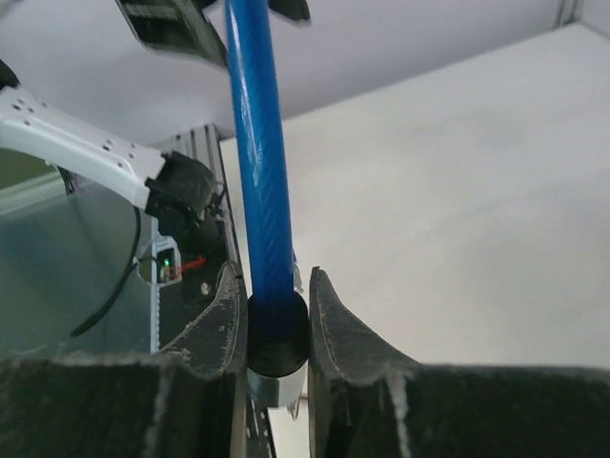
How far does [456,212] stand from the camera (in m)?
0.556

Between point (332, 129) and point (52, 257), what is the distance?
0.519 meters

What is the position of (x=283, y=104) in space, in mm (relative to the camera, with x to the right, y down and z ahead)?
(-44, -251, 828)

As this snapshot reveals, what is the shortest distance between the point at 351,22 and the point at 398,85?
0.142 meters

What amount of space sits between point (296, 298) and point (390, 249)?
1.447 ft

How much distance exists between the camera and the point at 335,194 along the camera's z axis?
2.042ft

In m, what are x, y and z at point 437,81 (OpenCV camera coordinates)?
(0.238, -0.267, 0.751)

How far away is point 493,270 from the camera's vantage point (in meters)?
0.490

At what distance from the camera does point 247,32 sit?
100 millimetres

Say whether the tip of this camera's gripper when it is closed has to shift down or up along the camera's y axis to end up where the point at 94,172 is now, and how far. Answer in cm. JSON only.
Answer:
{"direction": "up", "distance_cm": 8.5}

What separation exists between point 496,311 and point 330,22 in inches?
21.92

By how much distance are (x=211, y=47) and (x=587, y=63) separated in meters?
0.733

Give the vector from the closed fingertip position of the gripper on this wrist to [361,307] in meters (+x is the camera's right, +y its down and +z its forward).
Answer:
(0.075, 0.077, 0.344)

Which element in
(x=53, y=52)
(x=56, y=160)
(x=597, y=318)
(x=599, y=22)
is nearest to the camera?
(x=597, y=318)

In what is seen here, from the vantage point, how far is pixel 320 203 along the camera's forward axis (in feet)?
2.026

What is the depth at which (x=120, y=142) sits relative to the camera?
19.11 inches

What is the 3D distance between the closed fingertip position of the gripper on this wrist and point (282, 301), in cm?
4.0

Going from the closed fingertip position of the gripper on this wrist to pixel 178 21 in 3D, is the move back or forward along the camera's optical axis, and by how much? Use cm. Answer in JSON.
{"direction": "forward", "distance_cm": 7.4}

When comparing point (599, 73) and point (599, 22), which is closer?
point (599, 73)

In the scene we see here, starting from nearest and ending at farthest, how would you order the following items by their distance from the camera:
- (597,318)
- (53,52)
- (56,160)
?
1. (597,318)
2. (56,160)
3. (53,52)

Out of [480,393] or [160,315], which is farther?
[160,315]

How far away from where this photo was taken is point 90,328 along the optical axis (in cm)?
55.1

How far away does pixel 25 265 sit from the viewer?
66.0cm

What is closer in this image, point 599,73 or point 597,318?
point 597,318

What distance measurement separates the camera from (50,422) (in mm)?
31

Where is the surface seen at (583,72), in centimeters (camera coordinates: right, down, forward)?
(45.4, -25.4, 68.3)

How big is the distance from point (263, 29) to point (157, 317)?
0.504 meters
